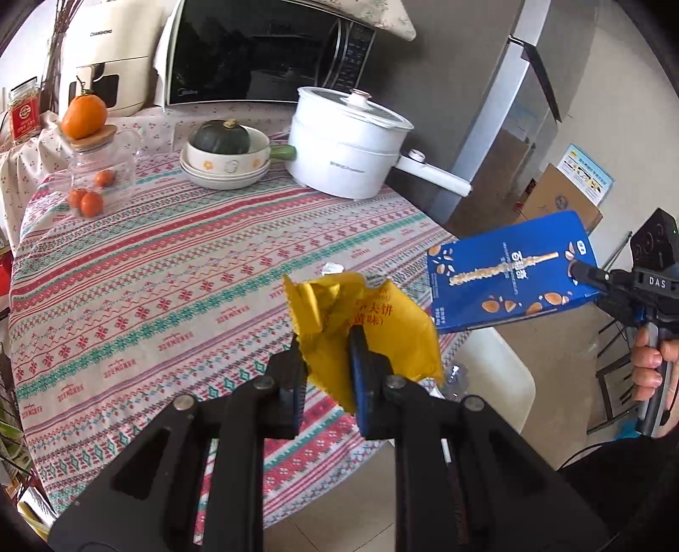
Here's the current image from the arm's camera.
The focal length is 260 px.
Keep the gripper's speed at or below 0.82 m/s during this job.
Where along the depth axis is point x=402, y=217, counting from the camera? 0.517 metres
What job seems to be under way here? Probably clearing snack packaging off the table.
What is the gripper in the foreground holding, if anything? It is holding a crumpled yellow wrapper between its jaws.
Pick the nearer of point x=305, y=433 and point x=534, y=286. point x=534, y=286
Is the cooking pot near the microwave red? No, the pot is white.
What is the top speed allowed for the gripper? 0.82 m/s
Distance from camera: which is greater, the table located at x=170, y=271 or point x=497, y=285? the table located at x=170, y=271
